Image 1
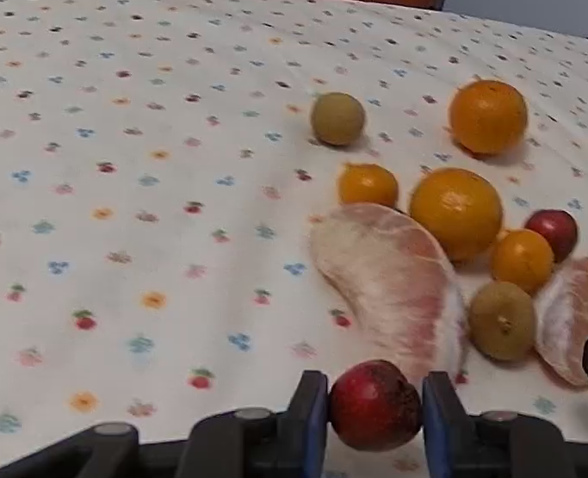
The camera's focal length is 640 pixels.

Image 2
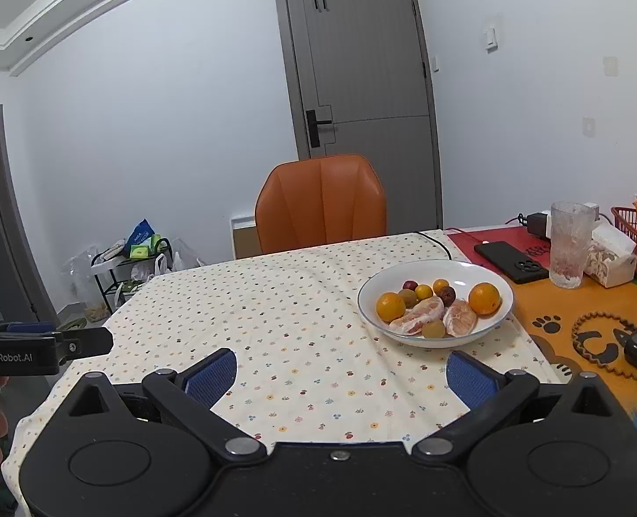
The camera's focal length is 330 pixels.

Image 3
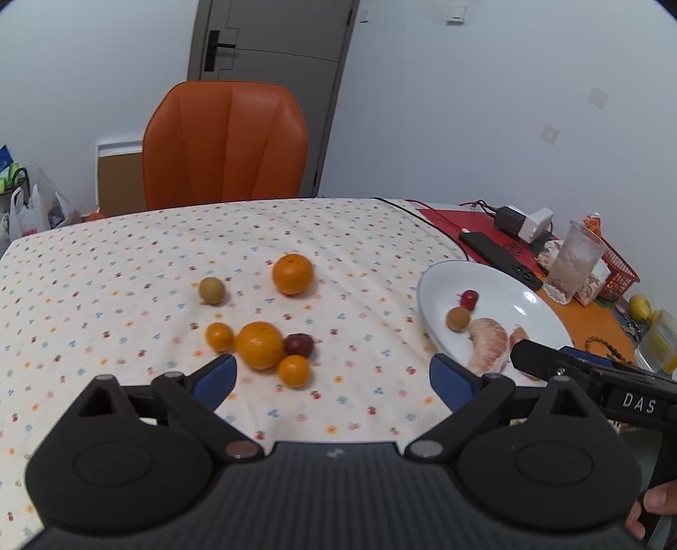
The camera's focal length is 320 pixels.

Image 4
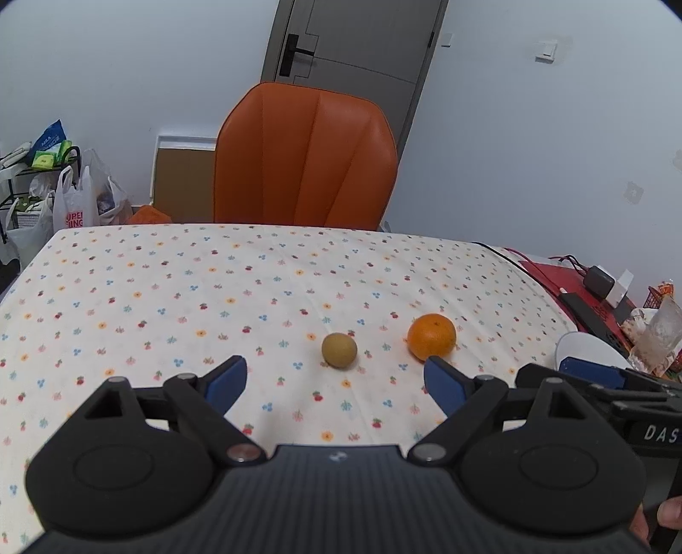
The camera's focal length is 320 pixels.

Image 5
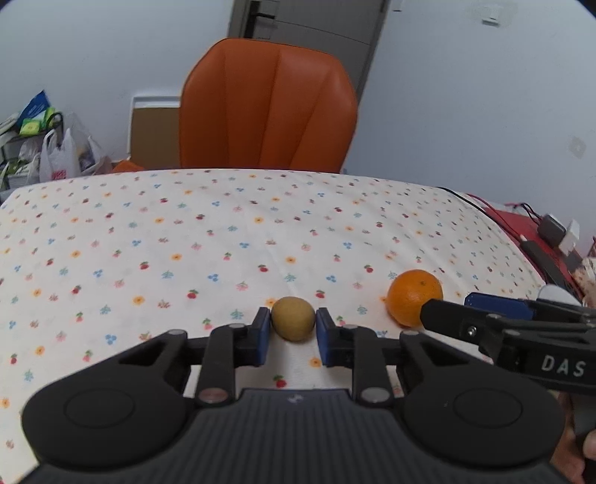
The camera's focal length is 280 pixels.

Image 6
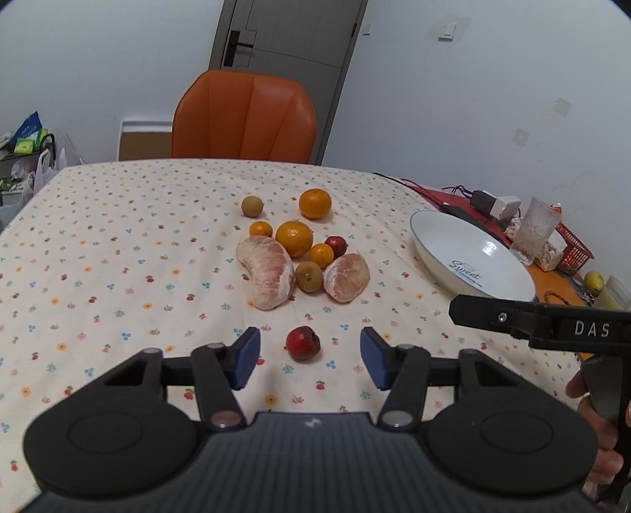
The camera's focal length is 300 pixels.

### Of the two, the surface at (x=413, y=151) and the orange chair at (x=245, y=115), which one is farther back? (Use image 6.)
the surface at (x=413, y=151)

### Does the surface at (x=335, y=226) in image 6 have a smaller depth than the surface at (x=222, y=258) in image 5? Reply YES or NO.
NO

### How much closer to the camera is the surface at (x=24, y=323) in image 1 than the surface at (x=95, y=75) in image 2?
153 cm

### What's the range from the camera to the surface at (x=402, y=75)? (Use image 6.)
125 cm

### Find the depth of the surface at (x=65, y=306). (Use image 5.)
14 cm

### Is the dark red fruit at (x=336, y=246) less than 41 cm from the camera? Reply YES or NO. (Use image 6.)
YES

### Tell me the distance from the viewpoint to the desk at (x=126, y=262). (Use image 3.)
31 cm

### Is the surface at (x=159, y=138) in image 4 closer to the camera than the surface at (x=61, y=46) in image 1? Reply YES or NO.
NO

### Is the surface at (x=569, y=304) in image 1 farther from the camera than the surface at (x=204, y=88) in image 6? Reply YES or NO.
NO

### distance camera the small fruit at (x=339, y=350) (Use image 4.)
24 cm

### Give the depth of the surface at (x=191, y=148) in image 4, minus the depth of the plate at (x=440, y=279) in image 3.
102 cm

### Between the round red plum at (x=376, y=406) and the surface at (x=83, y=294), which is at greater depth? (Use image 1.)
the surface at (x=83, y=294)

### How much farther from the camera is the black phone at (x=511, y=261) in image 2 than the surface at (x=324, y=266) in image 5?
30 cm

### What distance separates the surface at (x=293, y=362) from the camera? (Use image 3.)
24 cm

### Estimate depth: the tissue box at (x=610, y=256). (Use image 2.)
38 cm

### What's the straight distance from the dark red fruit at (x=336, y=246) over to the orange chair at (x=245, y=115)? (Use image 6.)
83 cm

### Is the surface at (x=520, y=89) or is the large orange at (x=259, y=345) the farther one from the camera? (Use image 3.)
the surface at (x=520, y=89)

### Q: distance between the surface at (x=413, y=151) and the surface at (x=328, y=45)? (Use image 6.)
102 cm

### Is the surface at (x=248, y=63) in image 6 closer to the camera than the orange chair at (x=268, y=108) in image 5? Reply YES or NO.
NO

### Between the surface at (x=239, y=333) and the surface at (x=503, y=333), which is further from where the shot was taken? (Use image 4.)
the surface at (x=503, y=333)

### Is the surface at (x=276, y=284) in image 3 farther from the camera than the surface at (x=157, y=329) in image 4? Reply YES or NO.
YES

